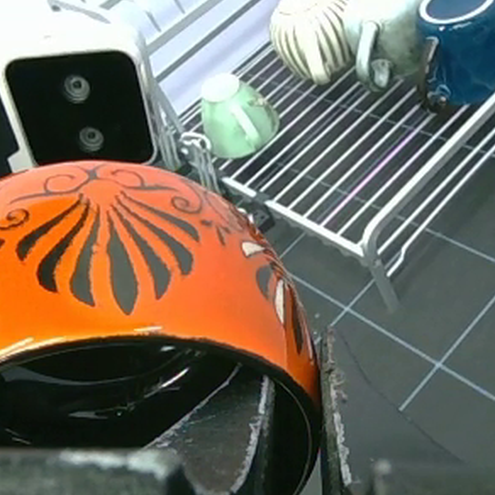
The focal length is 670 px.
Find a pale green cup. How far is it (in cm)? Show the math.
Pixel: (239, 122)
Opposite edges: (202, 90), (261, 148)
Size in the image = √((261 − 202)² + (148 − 90)²) = 83 px
Real size ≈ 8.5 cm
Depth = focal length × real size / size in the image = 670 × 8.5 / 83 = 68.6 cm
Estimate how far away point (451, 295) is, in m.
0.56
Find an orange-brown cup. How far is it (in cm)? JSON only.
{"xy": [63, 258], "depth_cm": 10.5}
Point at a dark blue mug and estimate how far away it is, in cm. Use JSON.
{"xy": [467, 26], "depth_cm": 58.7}
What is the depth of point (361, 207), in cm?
65.9
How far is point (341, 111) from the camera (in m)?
0.77
